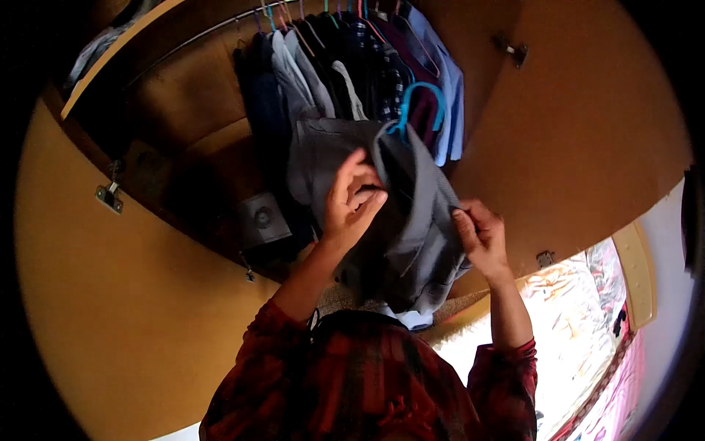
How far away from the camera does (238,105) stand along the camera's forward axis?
0.686m

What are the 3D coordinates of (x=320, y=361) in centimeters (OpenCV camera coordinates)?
(-4.9, 17.8, 25.0)

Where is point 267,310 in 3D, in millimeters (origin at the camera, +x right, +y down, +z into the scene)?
(-141, 135, 315)

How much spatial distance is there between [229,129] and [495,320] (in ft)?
3.469

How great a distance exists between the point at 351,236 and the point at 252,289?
20.43 inches

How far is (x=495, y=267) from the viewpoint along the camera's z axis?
0.822 ft

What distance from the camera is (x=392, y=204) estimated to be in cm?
34.2

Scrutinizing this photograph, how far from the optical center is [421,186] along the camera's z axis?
0.242 m

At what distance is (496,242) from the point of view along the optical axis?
0.240m

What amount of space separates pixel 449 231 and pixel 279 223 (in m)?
0.998

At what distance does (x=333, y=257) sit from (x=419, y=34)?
53.7cm

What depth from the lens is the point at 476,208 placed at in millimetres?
248

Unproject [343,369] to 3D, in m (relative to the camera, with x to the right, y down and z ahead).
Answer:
(-0.018, 0.181, 0.236)

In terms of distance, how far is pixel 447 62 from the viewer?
15.42 inches

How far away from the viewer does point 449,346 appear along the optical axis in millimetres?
775

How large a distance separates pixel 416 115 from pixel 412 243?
1.118ft

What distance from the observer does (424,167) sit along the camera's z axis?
9.37 inches

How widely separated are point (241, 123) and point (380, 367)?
0.922 metres
